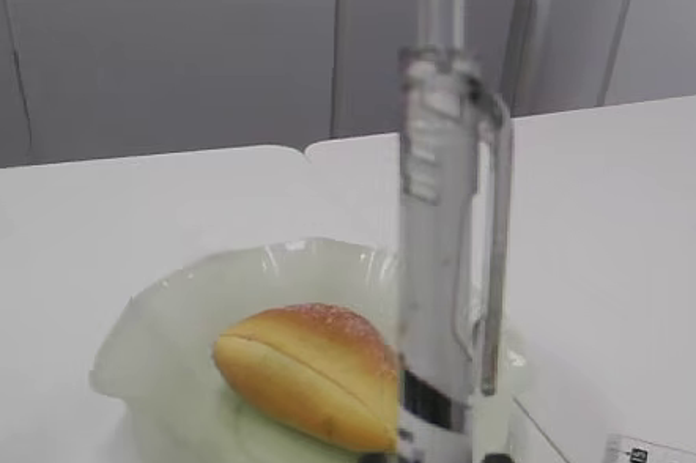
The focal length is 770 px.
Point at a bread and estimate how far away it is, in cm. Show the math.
Position in the image: (310, 364)
Opposite edges: (291, 426), (342, 309)
Size in the image = √((342 − 291)² + (426 − 309)²) = 128 px
Real size ≈ 6.6 cm
Distance = focal length × real size ÷ size in the image = 770 × 6.6 ÷ 128 = 39.7 cm
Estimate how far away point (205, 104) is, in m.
1.15
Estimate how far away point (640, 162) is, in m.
0.79
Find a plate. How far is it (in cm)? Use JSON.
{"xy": [199, 430], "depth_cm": 41.1}
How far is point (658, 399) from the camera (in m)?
0.48
